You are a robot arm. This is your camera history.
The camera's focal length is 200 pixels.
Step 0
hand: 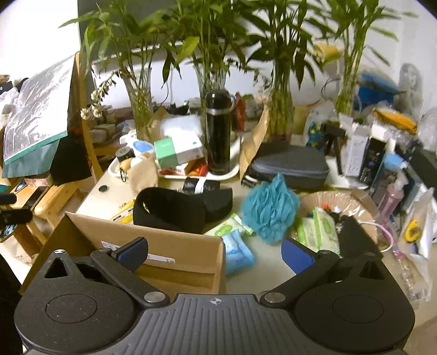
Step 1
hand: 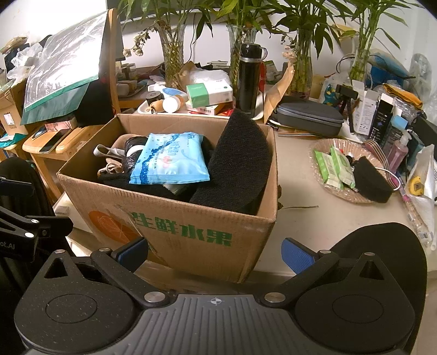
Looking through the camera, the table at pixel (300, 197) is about 40.1 centimeters away.
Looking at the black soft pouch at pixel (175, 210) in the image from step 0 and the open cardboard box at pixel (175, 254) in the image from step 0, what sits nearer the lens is the open cardboard box.
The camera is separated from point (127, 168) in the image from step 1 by 23.3 centimeters.
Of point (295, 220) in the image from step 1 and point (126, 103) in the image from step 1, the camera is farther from point (126, 103) in the image from step 1.
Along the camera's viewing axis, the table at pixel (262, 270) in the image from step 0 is 36.6 centimeters out.
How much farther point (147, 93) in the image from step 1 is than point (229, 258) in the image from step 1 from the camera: 76.9 centimeters.
